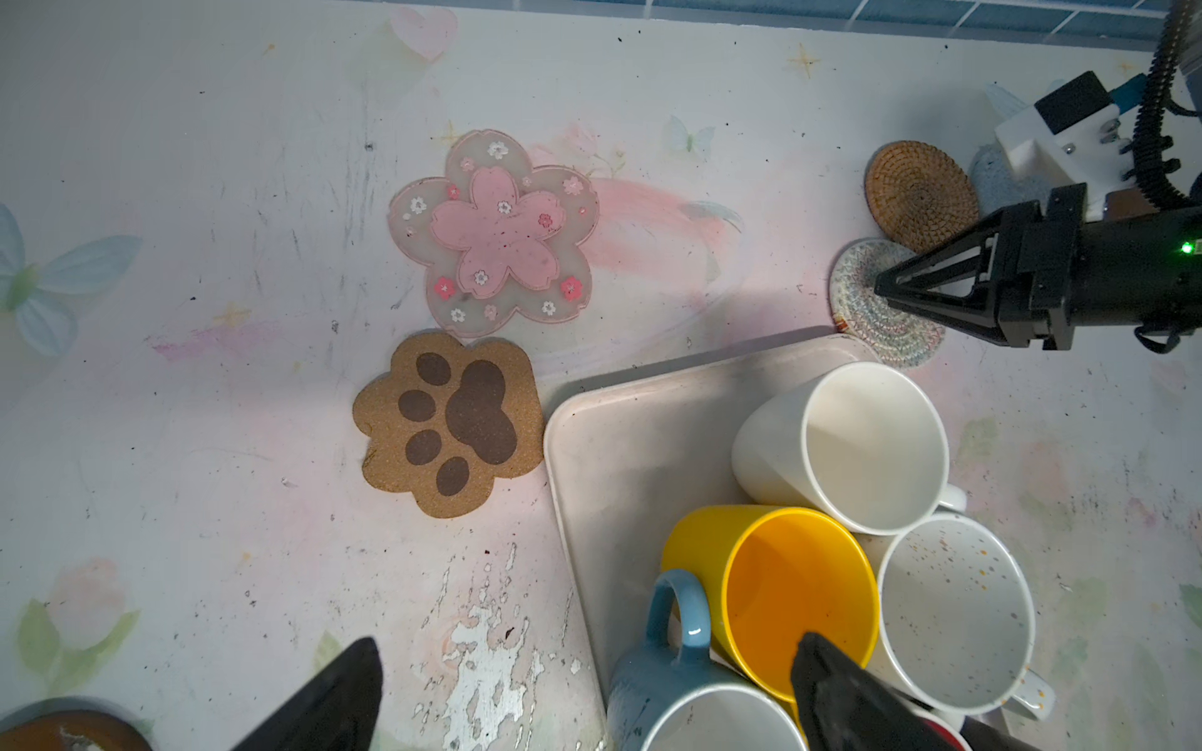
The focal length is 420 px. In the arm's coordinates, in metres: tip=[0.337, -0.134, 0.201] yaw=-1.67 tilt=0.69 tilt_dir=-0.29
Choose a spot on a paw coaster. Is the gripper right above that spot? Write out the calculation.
Paw coaster: pixel (456, 430)
Spot straight below the gripper: (537, 552)
Error right in the image: about -0.057 m
Error up in the image: about 0.076 m
Image right, in the arm's axes = (cos(yaw), sin(yaw)) = (cos(-1.67), sin(-1.67)) = (-0.099, -0.995)
Image up, in the arm's axes = (-sin(yaw), cos(yaw)) = (0.995, -0.099)
Move = error right * image right + error up * image up = -0.057 * (-0.099, -0.995) + 0.076 * (0.995, -0.099) = (0.081, 0.049) m
New position = tip + move = (0.337, -0.134) + (0.081, 0.049) = (0.418, -0.085) m
Distance to move = sqrt(0.081^2 + 0.049^2) = 0.095 m
Lined up (within 0.02 m)? 0.095 >= 0.02, so no
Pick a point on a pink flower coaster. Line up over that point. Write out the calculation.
Pink flower coaster: pixel (498, 231)
Spot straight below the gripper: (537, 552)
Error right in the image: about -0.034 m
Error up in the image: about 0.216 m
Image right, in the arm's axes = (cos(yaw), sin(yaw)) = (cos(-1.67), sin(-1.67)) = (-0.099, -0.995)
Image up, in the arm's axes = (-sin(yaw), cos(yaw)) = (0.995, -0.099)
Move = error right * image right + error up * image up = -0.034 * (-0.099, -0.995) + 0.216 * (0.995, -0.099) = (0.218, 0.012) m
New position = tip + move = (0.337, -0.134) + (0.218, 0.012) = (0.555, -0.122) m
Distance to move = sqrt(0.218^2 + 0.012^2) = 0.218 m
Lined up to begin with (within 0.02 m)? 0.218 >= 0.02, so no
